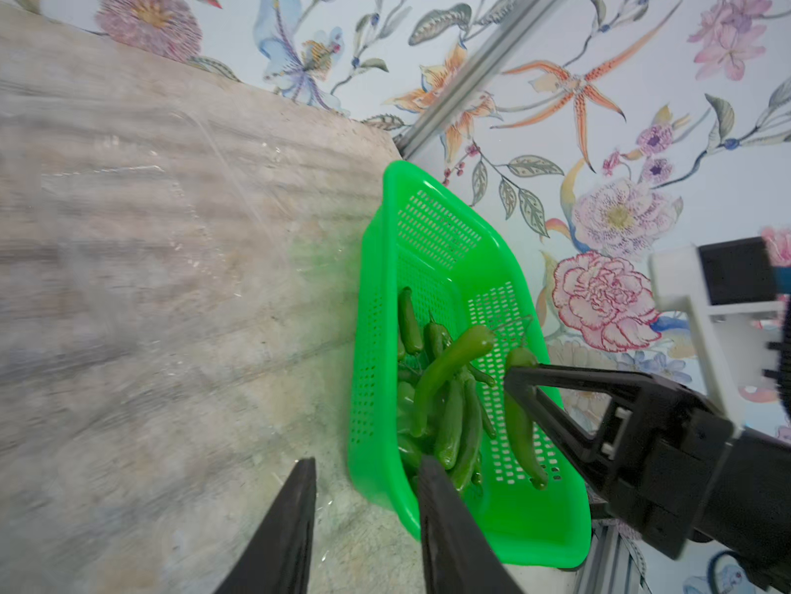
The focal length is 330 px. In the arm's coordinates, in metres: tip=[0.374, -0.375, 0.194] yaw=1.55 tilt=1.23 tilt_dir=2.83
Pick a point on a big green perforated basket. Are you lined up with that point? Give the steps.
Big green perforated basket: at (431, 248)
Spot straight below the gripper: (189, 525)
Offset right in the image ≈ 0.226 m
Offset up in the image ≈ 0.328 m
Image right, in the arm's axes = (cos(yaw), sin(yaw)) = (cos(1.55), sin(1.55)) = (0.021, 1.000)
Image up, in the arm's axes = (-sin(yaw), cos(yaw)) = (-1.000, 0.021)
Move = offset right × image right + offset up × image up = 0.226 × (0.021, 1.000) + 0.328 × (-1.000, 0.021) = (-0.323, 0.233) m
New position = tip + move = (0.374, -0.375) + (-0.323, 0.233) = (0.051, -0.142) m
Length of the move = √((-0.323)² + 0.233²) = 0.398 m
Lined up (within 0.02 m)? 0.398 ≥ 0.02, so no
